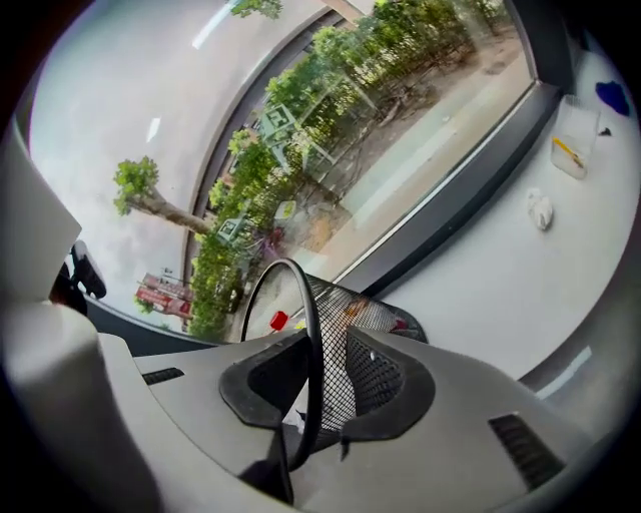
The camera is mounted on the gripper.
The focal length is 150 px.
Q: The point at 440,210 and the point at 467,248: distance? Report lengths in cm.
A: 9.1 cm.
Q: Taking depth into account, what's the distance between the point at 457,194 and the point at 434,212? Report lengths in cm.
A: 5.8 cm.
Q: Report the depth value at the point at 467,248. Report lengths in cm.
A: 22.8 cm.
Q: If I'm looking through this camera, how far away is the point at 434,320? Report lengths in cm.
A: 23.8 cm.
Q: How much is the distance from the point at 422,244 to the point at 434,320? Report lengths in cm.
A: 14.6 cm.
